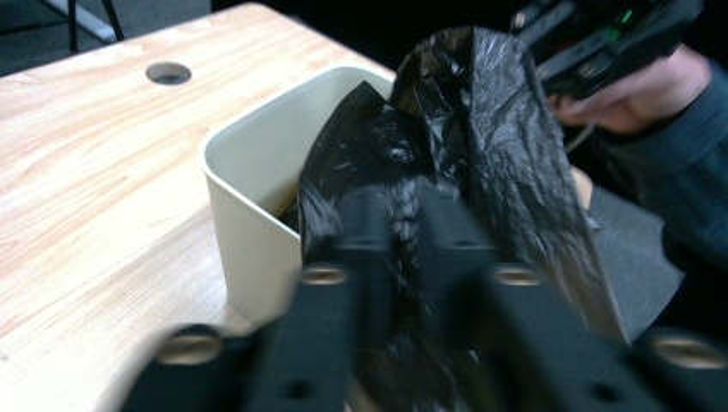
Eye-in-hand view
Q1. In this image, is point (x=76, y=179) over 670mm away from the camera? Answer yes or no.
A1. No

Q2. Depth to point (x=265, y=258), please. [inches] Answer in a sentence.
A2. The range from the camera to point (x=265, y=258) is 7.8in.

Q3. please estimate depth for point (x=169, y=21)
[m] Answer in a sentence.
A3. The estimated depth of point (x=169, y=21) from the camera is 1.631m.

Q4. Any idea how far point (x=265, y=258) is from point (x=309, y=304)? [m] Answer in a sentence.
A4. The 3D distance between point (x=265, y=258) and point (x=309, y=304) comes to 0.139m.

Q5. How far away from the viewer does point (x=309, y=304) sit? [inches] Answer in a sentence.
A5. In this image, the depth of point (x=309, y=304) is roughly 2.6in.

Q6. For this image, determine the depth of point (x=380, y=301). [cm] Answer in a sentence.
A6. The estimated depth of point (x=380, y=301) from the camera is 8.3cm.

